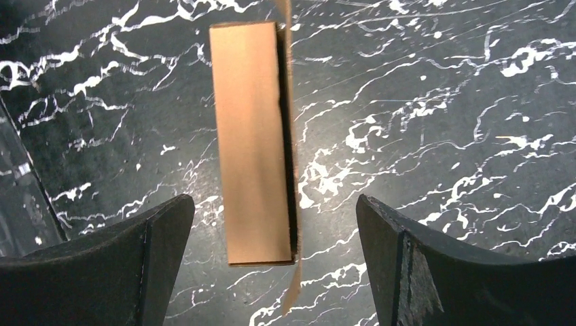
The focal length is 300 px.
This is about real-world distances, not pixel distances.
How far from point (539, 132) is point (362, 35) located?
0.23 metres

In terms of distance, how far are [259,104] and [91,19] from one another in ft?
0.73

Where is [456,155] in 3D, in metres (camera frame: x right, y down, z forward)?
(0.185, -0.012, 0.322)

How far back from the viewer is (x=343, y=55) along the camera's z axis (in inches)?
12.22

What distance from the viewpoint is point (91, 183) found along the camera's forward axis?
0.991 ft

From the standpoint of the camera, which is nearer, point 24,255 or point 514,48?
point 24,255

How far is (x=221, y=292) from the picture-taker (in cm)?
31.4

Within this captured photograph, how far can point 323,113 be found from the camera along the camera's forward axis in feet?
1.02

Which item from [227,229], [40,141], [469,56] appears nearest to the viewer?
[227,229]

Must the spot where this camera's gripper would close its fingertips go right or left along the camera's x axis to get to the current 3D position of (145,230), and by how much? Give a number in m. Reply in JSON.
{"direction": "left", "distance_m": 0.040}

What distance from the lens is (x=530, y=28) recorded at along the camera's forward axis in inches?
12.61

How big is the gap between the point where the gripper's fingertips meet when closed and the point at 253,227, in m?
0.07

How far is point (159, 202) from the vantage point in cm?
30.6

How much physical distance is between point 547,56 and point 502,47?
0.05 meters

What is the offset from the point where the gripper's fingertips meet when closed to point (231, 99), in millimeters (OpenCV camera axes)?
(-33, -66, 64)

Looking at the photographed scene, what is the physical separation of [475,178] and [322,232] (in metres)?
0.18

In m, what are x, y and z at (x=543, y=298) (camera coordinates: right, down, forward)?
(0.040, 0.021, 0.046)

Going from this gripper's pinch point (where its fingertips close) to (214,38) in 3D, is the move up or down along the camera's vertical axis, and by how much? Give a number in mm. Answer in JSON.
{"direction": "up", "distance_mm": 110}

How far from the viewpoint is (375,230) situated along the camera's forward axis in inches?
4.67

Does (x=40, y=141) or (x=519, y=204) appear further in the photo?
(x=519, y=204)

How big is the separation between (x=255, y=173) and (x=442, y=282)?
0.16 meters

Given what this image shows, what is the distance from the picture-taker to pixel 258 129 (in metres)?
0.21

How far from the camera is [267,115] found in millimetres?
213

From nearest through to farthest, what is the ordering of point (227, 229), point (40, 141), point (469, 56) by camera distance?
point (227, 229)
point (40, 141)
point (469, 56)

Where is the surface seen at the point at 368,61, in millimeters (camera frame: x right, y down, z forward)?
(85, -111, 312)

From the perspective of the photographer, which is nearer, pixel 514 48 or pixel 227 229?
pixel 227 229
